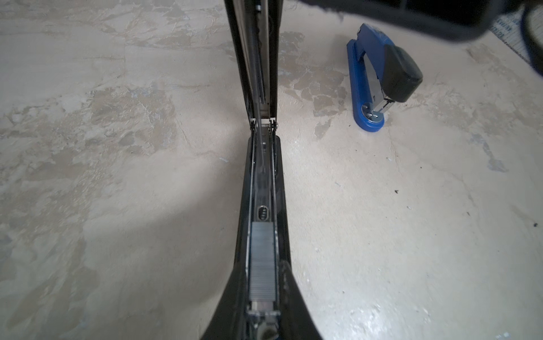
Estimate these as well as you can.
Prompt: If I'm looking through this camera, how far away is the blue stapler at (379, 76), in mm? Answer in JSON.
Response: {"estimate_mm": 212}

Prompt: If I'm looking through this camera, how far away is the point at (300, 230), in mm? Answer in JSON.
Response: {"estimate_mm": 171}

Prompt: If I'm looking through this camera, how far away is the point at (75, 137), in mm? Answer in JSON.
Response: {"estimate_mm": 168}

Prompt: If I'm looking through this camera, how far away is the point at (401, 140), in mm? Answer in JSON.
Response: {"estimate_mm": 237}

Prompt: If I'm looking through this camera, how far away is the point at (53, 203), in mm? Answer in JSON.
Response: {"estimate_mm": 145}

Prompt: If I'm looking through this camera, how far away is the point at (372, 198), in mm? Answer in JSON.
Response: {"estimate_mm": 196}

